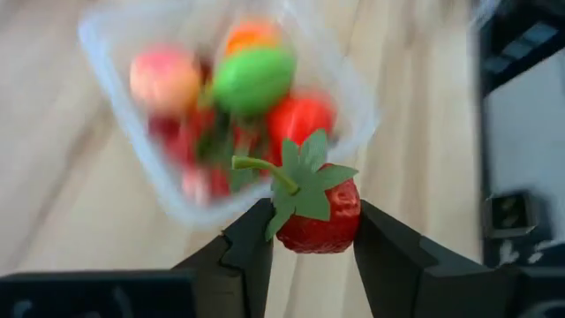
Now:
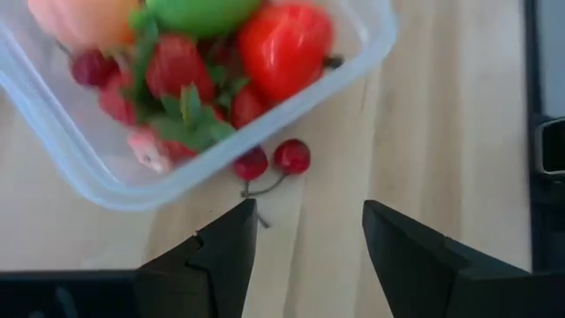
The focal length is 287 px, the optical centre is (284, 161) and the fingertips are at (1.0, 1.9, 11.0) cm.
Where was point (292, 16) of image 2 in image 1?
[306, 108]
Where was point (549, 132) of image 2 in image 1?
[495, 204]
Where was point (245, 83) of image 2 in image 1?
[269, 147]
